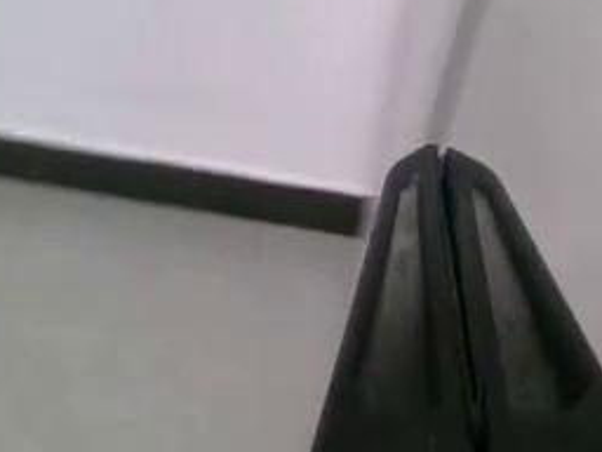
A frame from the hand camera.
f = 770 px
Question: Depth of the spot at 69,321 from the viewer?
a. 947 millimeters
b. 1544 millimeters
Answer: a

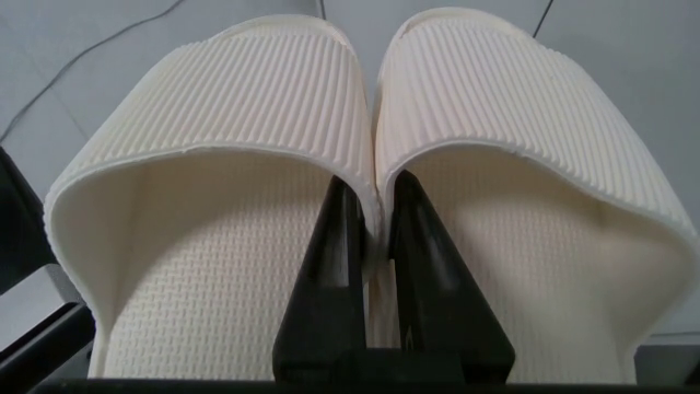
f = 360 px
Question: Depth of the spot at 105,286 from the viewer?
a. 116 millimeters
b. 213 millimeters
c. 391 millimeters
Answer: a

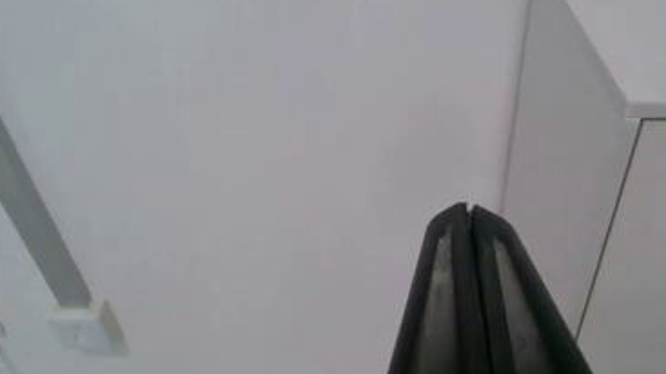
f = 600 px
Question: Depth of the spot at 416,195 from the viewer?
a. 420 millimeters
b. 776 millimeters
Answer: b

